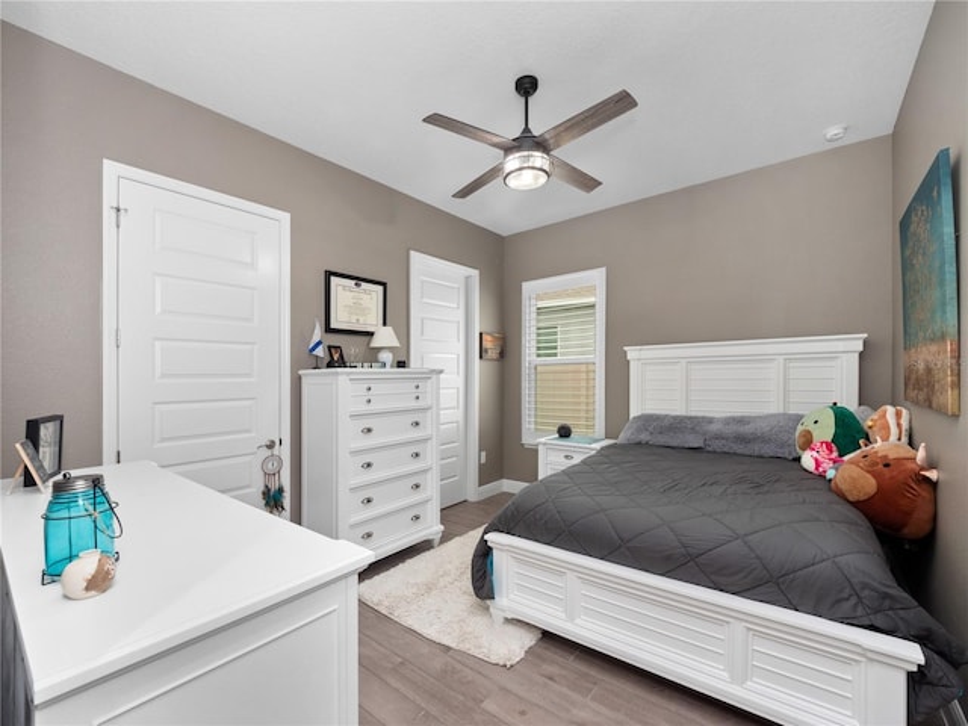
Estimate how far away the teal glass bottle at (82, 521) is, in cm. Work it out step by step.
Edges: (58, 477), (58, 581)
Real size ≈ 19.2 cm
Size in the image = 581 - 477 = 104 px
Focal length ≈ 440 px
Distance = focal length × real size / size in the image = 440 × 19.2 / 104 = 81.2 cm
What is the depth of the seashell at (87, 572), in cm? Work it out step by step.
Edges: (60, 575), (115, 575)
Real size ≈ 9.4 cm
Size in the image = 115 - 60 = 55 px
Distance = focal length × real size / size in the image = 440 × 9.4 / 55 = 75.2 cm
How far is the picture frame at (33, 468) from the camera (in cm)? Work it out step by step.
Edges: (17, 442), (46, 491)
Real size ≈ 18.2 cm
Size in the image = √((46 - 17)² + (491 - 442)²) = 57 px
Distance = focal length × real size / size in the image = 440 × 18.2 / 57 = 140.5 cm
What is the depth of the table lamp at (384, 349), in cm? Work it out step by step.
Edges: (391, 327), (378, 361)
Real size ≈ 26.7 cm
Size in the image = √((391 - 378)² + (361 - 327)²) = 36 px
Distance = focal length × real size / size in the image = 440 × 26.7 / 36 = 326.3 cm
